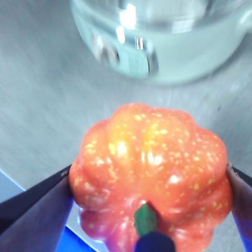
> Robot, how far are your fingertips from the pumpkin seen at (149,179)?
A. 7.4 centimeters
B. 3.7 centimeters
B
